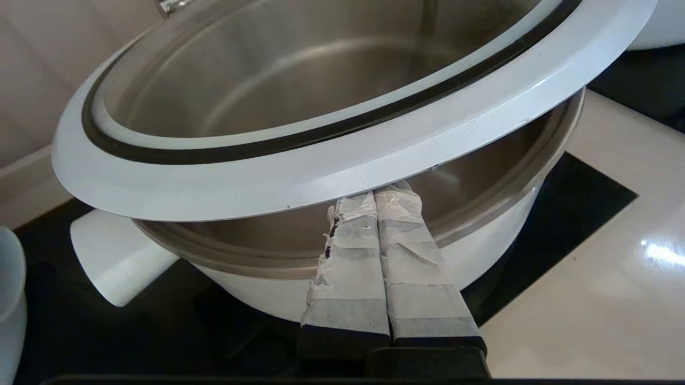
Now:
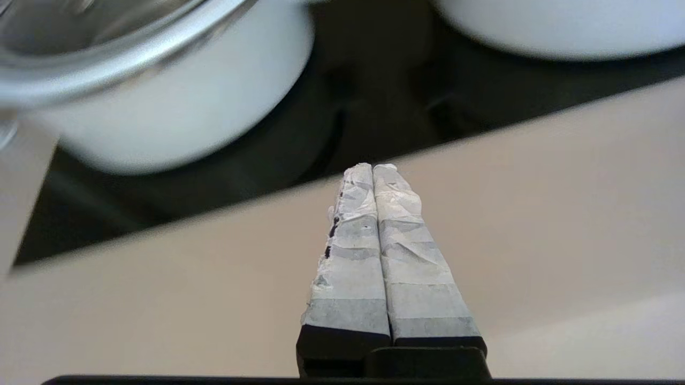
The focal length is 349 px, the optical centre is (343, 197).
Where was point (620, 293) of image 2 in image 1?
out of view
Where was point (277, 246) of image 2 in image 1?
out of view
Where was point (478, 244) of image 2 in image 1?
out of view
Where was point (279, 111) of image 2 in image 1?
out of view
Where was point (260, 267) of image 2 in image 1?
out of view
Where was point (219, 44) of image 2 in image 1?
out of view
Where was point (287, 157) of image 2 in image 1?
out of view
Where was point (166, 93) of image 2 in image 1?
out of view
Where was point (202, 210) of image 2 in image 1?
out of view
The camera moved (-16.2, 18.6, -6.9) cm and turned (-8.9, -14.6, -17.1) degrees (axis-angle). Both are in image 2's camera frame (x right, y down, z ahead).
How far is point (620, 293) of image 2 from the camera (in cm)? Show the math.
In image 1: out of view, so can't triangulate
Depth ≈ 22.6 cm
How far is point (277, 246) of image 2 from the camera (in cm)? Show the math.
In image 1: out of view, so can't triangulate
Depth ≈ 29.7 cm
